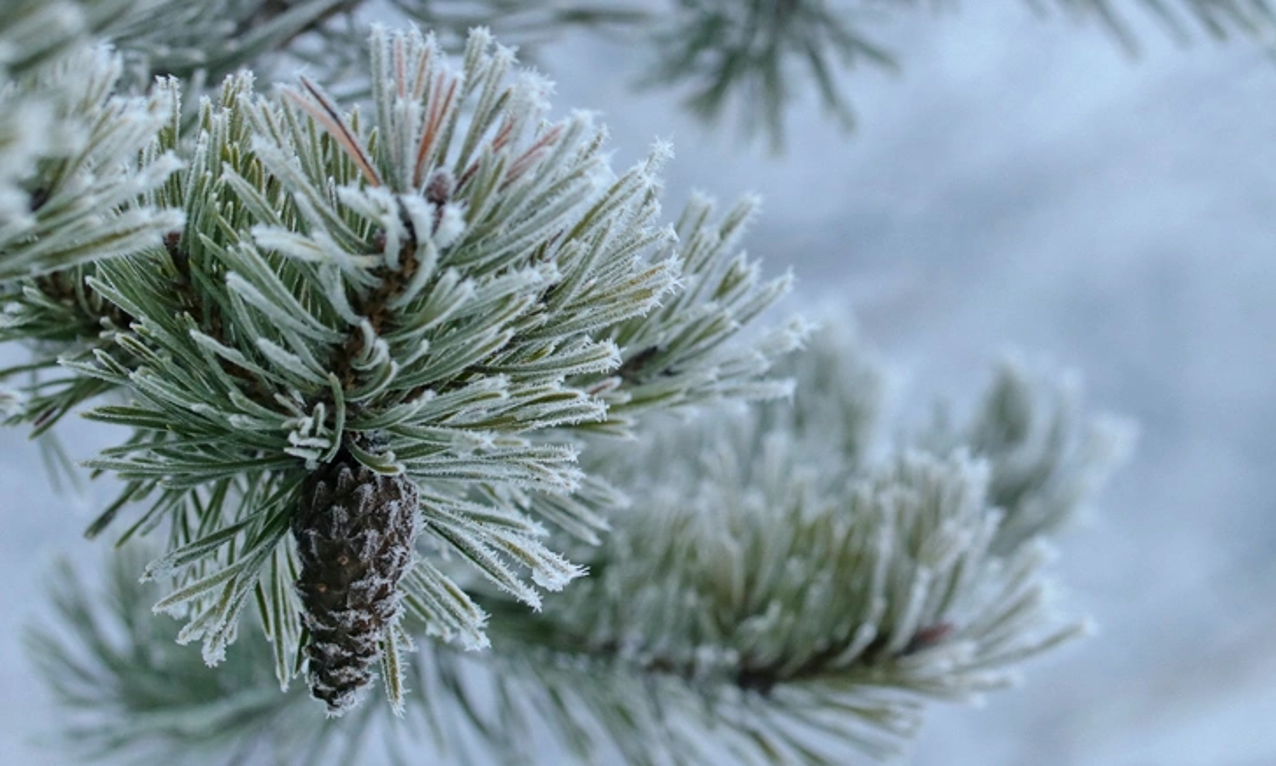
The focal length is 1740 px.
| camera-to-pine cone located at 349,570 distance (meters) | 0.33 |
| point 197,446 depth from viewpoint (meters) | 0.35 |
| measured depth of point 156,269 (meters) | 0.34 |
| Euclidean the pine cone located at 349,570–point 85,212 (meters) | 0.08 |
| point 510,223 range from camera (meters) | 0.31 |
| point 85,212 depth value (meters) | 0.28 |
